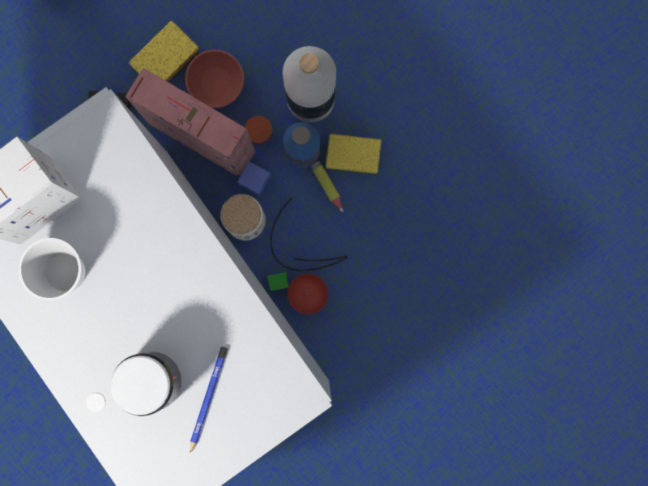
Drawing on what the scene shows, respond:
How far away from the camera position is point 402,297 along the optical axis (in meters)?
2.235

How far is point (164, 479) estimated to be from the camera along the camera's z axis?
1616 millimetres

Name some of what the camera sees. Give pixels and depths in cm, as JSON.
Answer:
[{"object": "jar", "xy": [243, 217], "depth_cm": 211.1}, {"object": "block", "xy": [278, 281], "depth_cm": 220.8}]

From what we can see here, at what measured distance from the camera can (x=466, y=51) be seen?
7.432ft

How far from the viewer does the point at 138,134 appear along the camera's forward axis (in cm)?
164.6

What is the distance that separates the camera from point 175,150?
7.389 feet

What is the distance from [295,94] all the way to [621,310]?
2.368ft

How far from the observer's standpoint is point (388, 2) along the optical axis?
2.271 m

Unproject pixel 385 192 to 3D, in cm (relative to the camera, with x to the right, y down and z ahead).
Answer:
(11.3, -9.2, 224.8)

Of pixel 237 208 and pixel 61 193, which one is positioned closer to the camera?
pixel 61 193

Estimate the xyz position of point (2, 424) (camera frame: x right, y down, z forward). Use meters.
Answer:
(-0.578, 0.325, 2.219)

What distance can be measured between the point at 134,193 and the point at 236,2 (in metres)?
0.739

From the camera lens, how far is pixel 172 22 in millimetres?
2238

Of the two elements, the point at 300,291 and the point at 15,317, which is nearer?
the point at 15,317

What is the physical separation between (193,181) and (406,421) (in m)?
0.580

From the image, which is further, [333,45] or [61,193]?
[333,45]

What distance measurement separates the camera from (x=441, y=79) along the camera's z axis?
2262mm

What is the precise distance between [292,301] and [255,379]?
1.844ft
